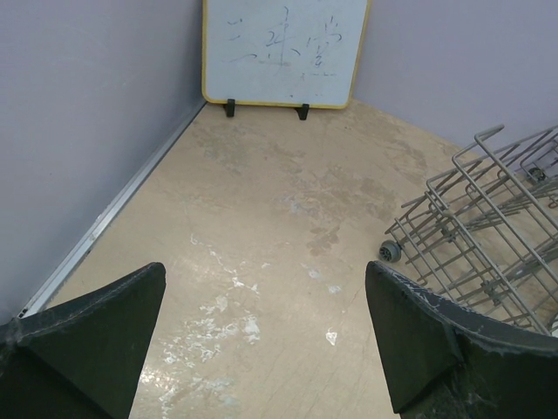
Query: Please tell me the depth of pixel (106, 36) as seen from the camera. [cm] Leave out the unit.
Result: 37.4
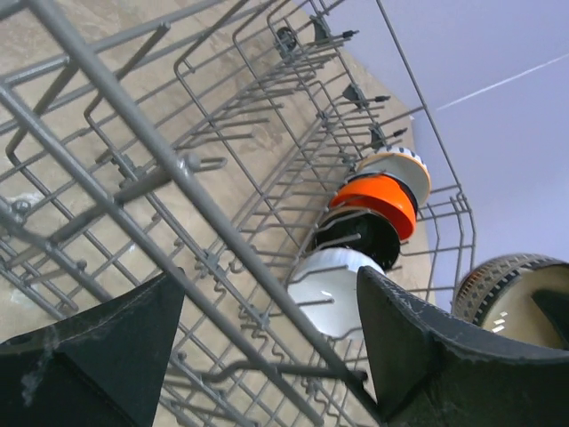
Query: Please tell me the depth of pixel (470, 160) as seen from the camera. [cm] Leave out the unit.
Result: 84.3
